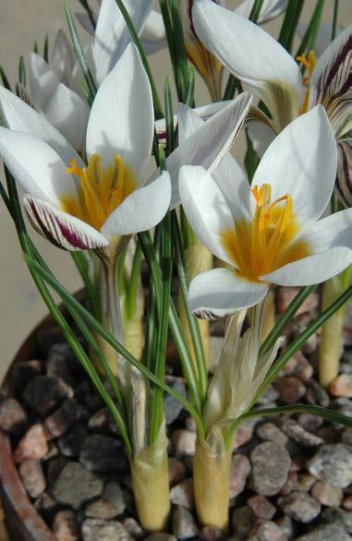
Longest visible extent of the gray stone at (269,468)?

Maybe 15 mm.

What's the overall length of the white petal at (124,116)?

That's around 31 mm.

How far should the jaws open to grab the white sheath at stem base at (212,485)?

I'd estimate 9 mm.

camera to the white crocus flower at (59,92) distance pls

Somewhere near 300 mm.

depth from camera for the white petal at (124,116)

About 283 mm from the camera.

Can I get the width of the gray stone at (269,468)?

Best guess: 10 mm.

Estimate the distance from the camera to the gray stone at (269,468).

Approximately 346 mm.

